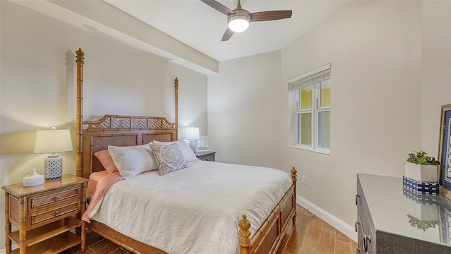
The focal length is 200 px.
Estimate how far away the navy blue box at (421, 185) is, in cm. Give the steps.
Edge pixels: (402, 183), (439, 190)
True size ≈ 21.8 cm
Size in the image = √((439 − 402)² + (190 − 183)²) = 38 px
Depth = focal length × true size ÷ size in the image = 200 × 21.8 ÷ 38 = 114.7 cm
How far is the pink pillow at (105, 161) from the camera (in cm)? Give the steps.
Edge pixels: (99, 150), (111, 173)
True size ≈ 31.0 cm
Size in the image = √((111 − 99)² + (173 − 150)²) = 26 px
Depth = focal length × true size ÷ size in the image = 200 × 31.0 ÷ 26 = 238.5 cm
